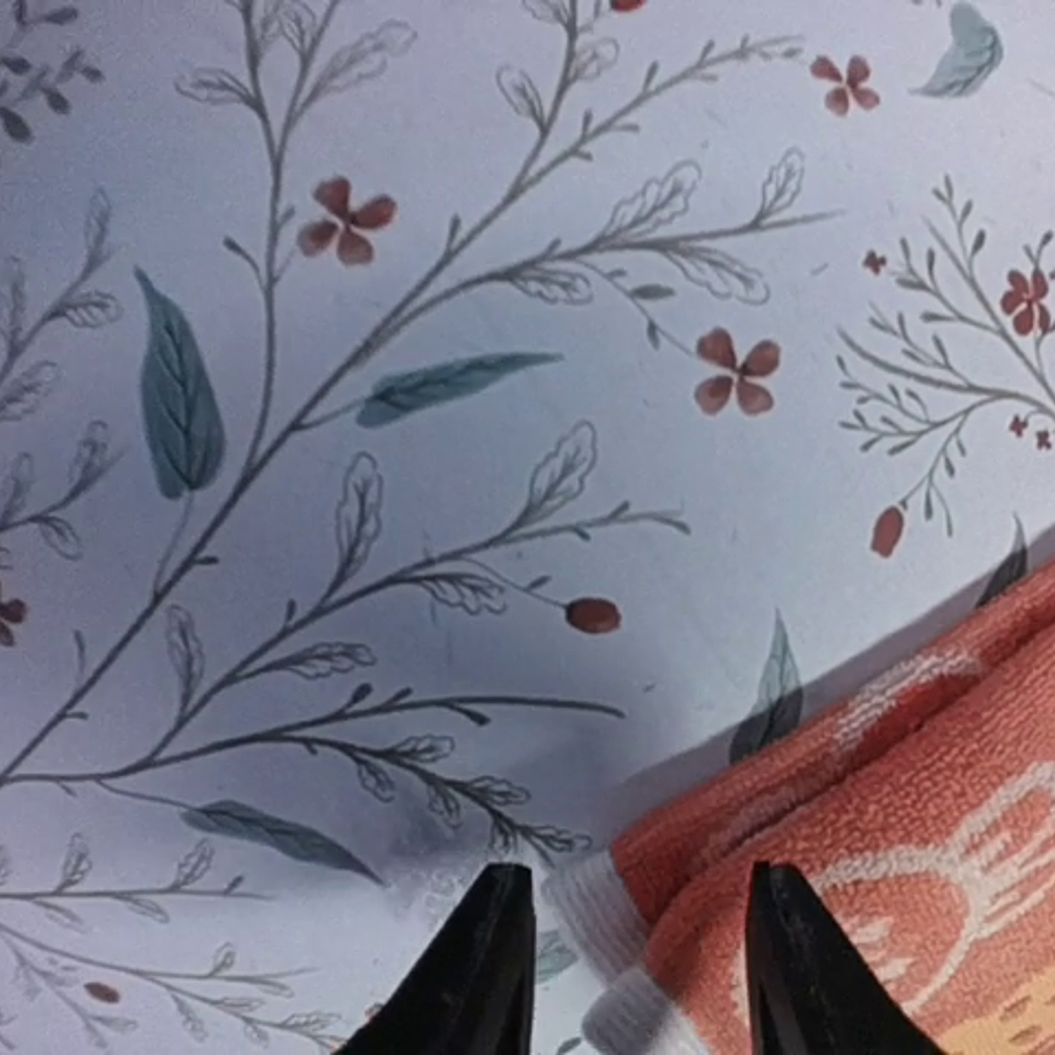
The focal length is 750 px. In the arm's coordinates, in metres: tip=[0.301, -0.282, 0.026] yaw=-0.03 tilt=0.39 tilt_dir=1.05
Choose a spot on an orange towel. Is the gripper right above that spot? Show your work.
Orange towel: at (979, 814)
Spot straight below the gripper: (619, 830)
Gap right in the image ≈ 0.054 m
Gap up in the image ≈ 0.004 m
Image right, in the arm's axes = (cos(yaw), sin(yaw)) = (cos(-0.03), sin(-0.03)) = (1.000, -0.030)
Image up, in the arm's axes = (-sin(yaw), cos(yaw)) = (0.030, 1.000)
Move = gap right · image right + gap up · image up = 0.054 · (1.000, -0.030) + 0.004 · (0.030, 1.000) = (0.054, 0.002) m
Goal = tip + move = (0.301, -0.282) + (0.054, 0.002) = (0.355, -0.280) m
Distance to move = √(0.054² + 0.002²) = 0.054 m
Lined up (within 0.02 m)? 0.054 ≥ 0.02, so no
